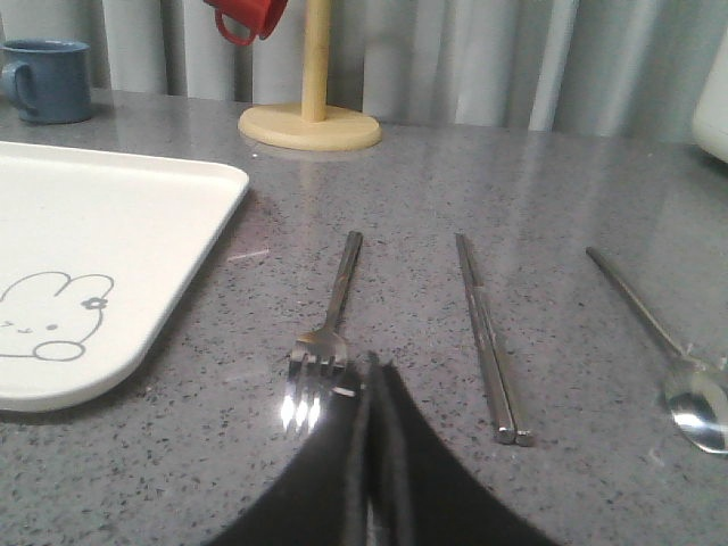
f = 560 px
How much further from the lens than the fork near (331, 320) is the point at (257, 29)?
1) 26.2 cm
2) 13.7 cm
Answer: 1
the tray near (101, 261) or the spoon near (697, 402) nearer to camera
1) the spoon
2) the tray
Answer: 1
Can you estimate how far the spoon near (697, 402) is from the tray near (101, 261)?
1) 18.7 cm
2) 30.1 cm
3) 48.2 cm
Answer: 2
